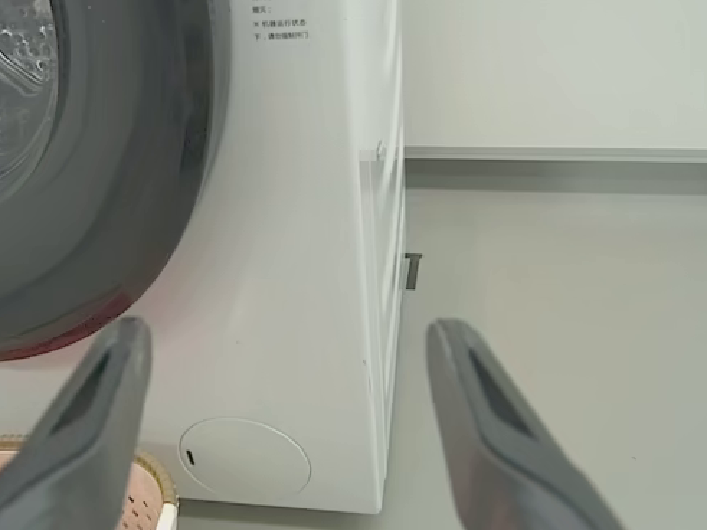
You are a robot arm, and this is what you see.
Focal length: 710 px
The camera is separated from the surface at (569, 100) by 950 mm.
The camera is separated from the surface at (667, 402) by 715 mm.
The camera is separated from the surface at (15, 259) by 400 mm.
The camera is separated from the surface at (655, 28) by 883 mm.
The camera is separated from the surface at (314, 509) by 573 mm.
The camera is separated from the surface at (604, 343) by 787 mm.
